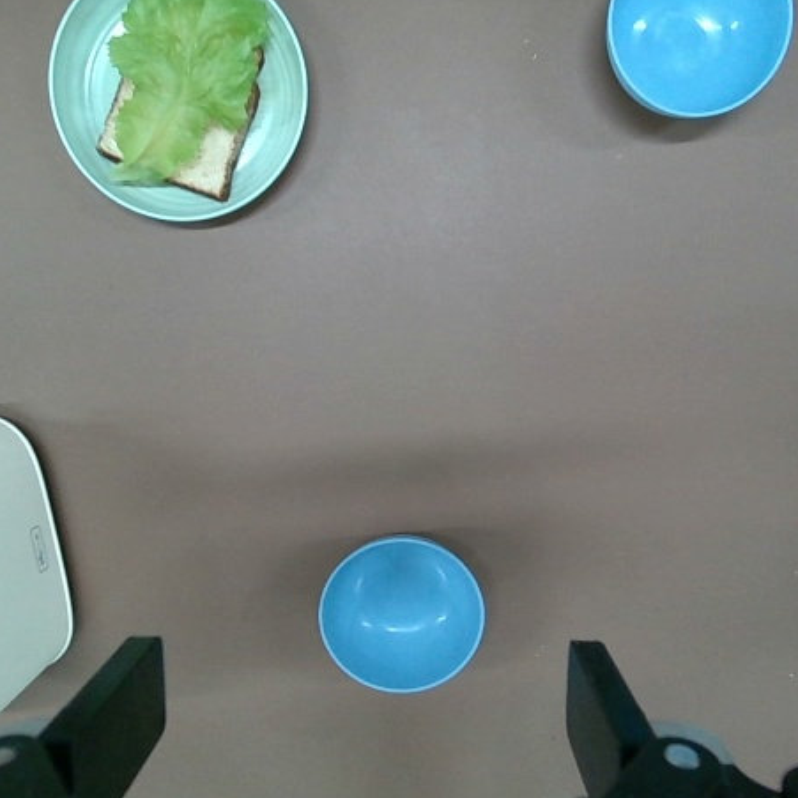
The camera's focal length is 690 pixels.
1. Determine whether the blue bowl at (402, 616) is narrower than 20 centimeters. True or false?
true
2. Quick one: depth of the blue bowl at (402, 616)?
Close to 599 millimeters.
